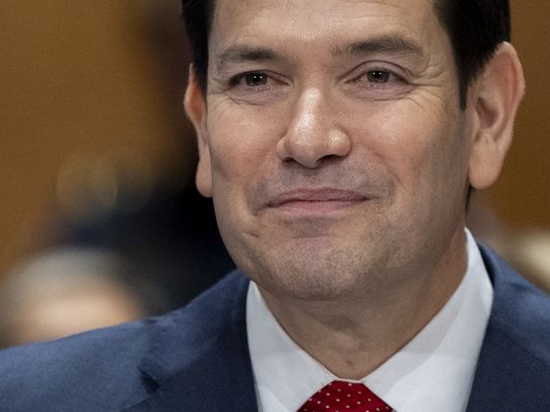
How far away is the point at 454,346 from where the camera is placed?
19.6ft

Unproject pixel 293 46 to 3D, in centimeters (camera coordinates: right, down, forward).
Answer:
(3, -27, 547)

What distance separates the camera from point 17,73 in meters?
12.2

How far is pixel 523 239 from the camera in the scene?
28.5 ft

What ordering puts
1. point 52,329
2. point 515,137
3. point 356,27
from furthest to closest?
1. point 515,137
2. point 52,329
3. point 356,27

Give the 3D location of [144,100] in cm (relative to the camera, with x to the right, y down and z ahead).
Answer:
(-50, -41, 1256)

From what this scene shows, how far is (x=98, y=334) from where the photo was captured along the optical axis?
6080 millimetres

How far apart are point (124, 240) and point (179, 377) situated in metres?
4.07

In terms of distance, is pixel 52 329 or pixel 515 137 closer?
pixel 52 329

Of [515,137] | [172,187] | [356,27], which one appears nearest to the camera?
[356,27]

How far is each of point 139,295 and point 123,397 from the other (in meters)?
3.07

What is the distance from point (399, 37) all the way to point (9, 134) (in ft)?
22.2

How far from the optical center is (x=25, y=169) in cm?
1225

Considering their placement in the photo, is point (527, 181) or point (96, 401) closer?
point (96, 401)

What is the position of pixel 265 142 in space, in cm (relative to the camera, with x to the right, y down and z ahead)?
(-2, -11, 553)

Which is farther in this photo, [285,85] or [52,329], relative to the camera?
[52,329]

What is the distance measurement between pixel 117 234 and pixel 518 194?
3576 millimetres

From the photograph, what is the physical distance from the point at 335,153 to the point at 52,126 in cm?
701

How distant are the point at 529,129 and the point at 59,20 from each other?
6.65 feet

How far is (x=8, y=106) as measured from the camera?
40.1 feet

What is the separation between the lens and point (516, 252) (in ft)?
27.4

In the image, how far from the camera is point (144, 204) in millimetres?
10084

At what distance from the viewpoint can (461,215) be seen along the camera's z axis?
19.7 feet
